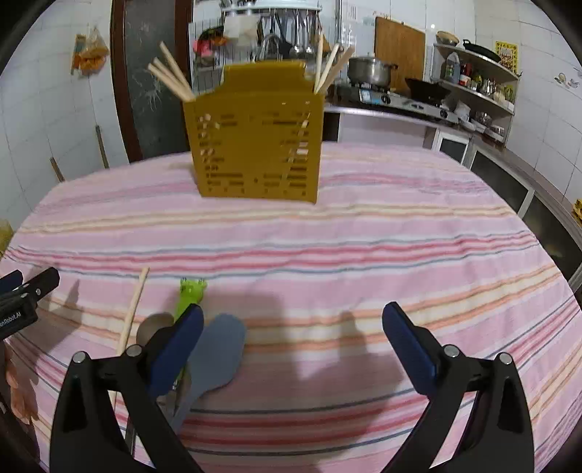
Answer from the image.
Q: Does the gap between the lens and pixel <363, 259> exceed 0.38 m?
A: no
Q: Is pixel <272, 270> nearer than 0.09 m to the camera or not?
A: no
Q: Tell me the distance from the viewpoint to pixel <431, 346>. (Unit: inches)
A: approximately 2.6 in
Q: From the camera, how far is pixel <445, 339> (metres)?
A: approximately 0.129 m
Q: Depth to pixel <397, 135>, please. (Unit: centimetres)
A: approximately 101.6 cm
